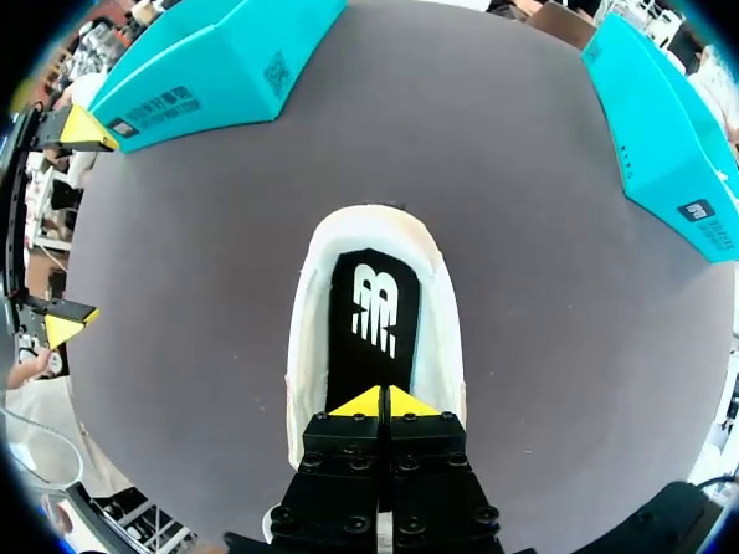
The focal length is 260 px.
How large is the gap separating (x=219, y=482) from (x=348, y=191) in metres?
0.366

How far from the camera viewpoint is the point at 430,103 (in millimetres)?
219

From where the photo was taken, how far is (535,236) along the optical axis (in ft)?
0.647

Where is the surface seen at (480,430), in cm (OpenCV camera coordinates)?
(9.6, 13.5, 18.7)

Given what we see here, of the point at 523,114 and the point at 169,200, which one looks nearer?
the point at 523,114

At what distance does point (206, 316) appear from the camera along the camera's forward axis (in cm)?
22.3

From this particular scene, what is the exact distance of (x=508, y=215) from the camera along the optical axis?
20.2 centimetres

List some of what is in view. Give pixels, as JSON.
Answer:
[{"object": "black insole", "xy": [368, 314]}]

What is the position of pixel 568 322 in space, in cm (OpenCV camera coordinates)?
(18.2, 3.9, 18.7)

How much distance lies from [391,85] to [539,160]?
172 millimetres

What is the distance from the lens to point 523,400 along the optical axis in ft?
0.607

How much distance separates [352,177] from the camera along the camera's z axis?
21.9 cm

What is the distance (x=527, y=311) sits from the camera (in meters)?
0.193

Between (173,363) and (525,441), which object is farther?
(173,363)

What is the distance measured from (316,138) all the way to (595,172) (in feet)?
1.004

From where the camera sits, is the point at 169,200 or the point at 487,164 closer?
the point at 487,164

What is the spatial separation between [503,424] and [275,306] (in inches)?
9.06

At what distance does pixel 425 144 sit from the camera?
0.215 meters
